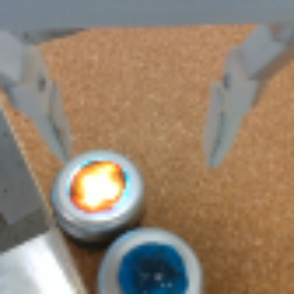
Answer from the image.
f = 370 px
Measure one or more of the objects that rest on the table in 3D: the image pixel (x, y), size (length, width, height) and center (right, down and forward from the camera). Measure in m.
1. silver cylinder with glowing top: [99, 194]; [0.066, 0.063, 0.043]; [-0.035, 0.040, 0.280] m

